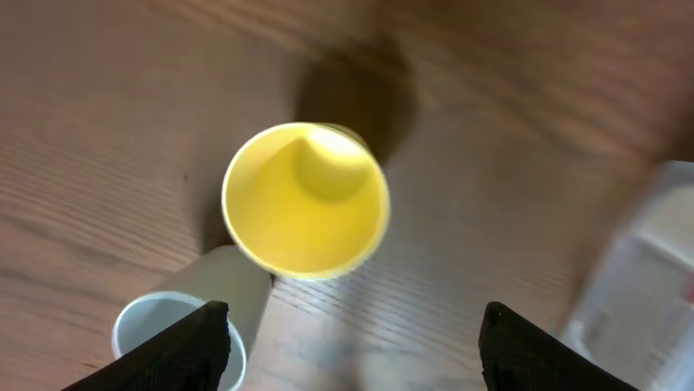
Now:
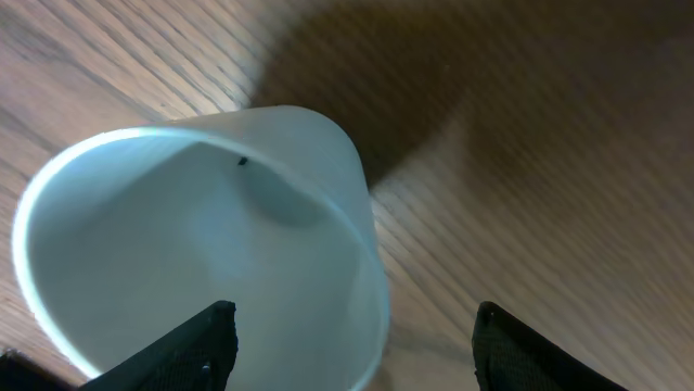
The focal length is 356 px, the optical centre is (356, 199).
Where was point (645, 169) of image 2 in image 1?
[407, 212]
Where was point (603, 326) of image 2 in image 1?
[447, 302]
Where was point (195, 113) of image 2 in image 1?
[180, 263]
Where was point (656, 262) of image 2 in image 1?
[449, 256]
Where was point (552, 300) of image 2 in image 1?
[408, 297]
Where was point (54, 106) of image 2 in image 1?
[117, 283]
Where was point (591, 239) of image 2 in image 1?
[405, 256]
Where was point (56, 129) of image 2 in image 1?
[121, 294]
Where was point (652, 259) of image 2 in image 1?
[445, 255]
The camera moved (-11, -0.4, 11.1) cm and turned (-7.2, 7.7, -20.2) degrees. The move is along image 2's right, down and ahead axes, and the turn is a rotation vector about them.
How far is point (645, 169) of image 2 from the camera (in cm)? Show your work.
Match in image 1: (407, 212)
Lens distortion: small
Without the rotation = (407, 212) rotated by (7.2, -7.7, 20.2) degrees = (360, 176)
Shift in x = 360 - 645 = -285 px
Pixels from centre = 360 - 356 = 4 px
Depth = (focal length * move right - pixels from centre * move ahead) / shift = (356 * (-11) - 4 * 11.1) / (-285) = (-3916 - 44.4) / (-285) = -3960.4 / (-285) = 13.9 cm
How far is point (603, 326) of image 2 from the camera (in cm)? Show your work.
Match in image 1: (447, 302)
Lens distortion: small
Without the rotation = (447, 302) rotated by (7.2, -7.7, 20.2) degrees = (365, 270)
Shift in x = 365 - 603 = -238 px
Pixels from centre = 365 - 356 = 9 px
Depth = (focal length * move right - pixels from centre * move ahead) / shift = (356 * (-11) - 9 * 11.1) / (-238) = (-3916 - 99.9) / (-238) = -4015.9 / (-238) = 16.9 cm
